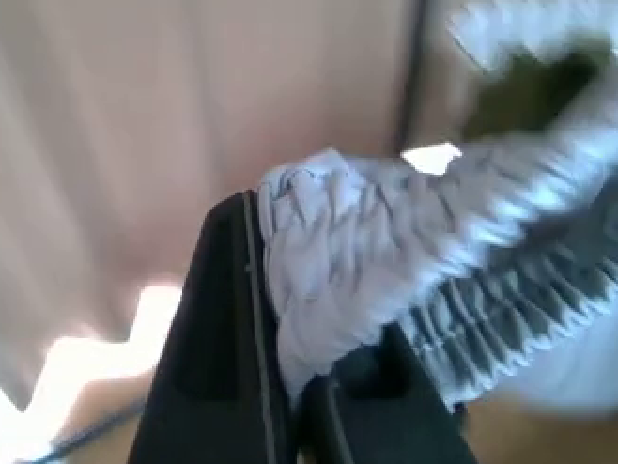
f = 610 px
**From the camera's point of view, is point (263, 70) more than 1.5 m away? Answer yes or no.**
No

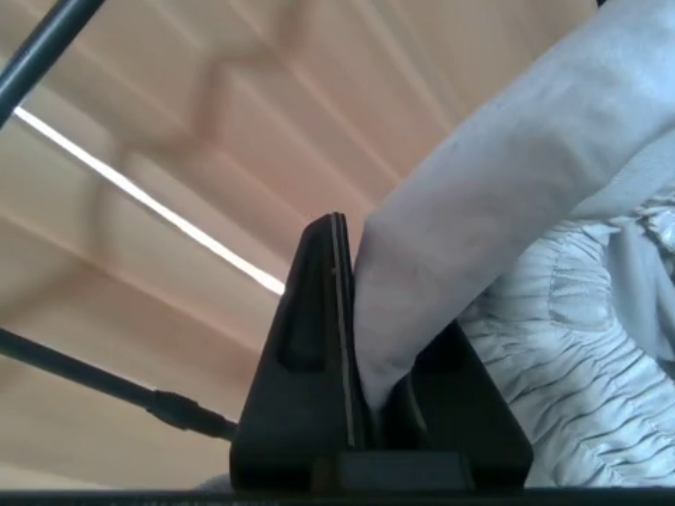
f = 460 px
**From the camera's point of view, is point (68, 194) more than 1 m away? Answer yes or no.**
No

